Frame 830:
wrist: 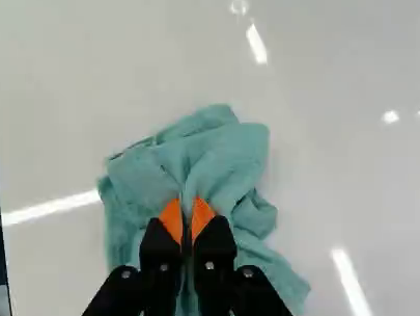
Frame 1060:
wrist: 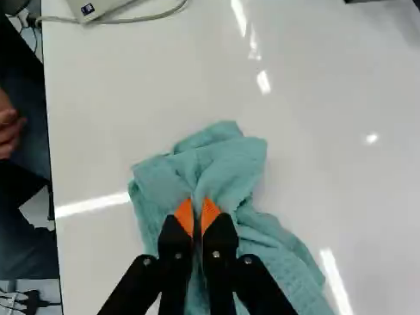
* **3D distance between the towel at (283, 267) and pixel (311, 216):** 6.6 centimeters
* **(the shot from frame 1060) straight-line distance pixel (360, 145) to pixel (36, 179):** 77.2 centimeters
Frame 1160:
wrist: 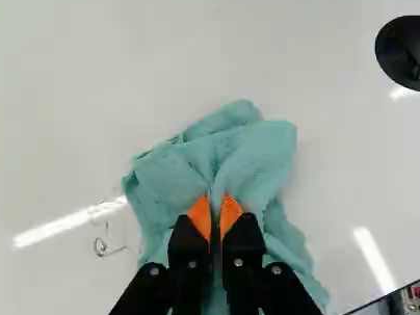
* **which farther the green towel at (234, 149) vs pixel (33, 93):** Pixel (33, 93)
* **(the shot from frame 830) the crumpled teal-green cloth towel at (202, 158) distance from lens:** 20.0 centimeters
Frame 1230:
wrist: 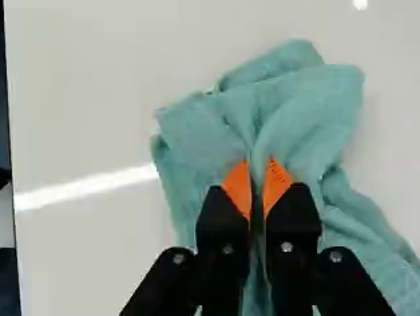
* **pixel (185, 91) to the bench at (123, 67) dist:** 5.7 centimeters
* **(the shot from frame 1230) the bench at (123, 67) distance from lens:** 26.9 centimeters
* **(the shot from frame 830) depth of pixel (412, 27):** 29.2 centimeters
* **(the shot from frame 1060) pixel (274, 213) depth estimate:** 23.0 centimeters
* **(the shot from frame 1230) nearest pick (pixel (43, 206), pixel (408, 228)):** Pixel (408, 228)
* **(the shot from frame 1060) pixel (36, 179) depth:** 57.5 centimeters
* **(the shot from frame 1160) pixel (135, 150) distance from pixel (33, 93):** 13.8 centimeters
